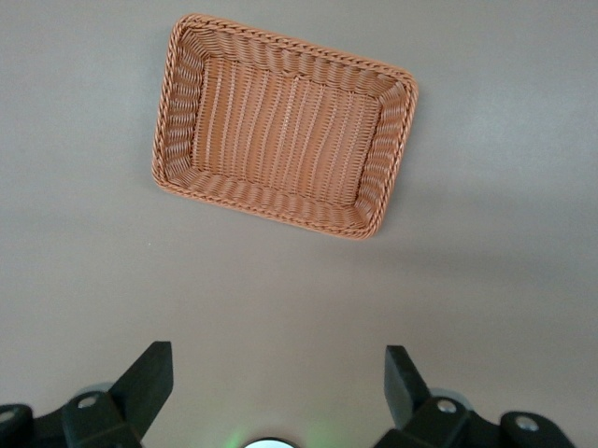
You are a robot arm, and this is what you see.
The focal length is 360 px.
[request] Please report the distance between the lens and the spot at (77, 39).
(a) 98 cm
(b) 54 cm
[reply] b
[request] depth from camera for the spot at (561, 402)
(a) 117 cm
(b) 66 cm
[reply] b
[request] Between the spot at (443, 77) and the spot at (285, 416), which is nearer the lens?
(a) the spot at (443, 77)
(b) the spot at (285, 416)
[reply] a
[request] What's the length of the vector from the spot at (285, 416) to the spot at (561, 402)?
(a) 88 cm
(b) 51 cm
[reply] b
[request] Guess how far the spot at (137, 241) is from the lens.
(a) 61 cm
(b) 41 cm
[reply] a
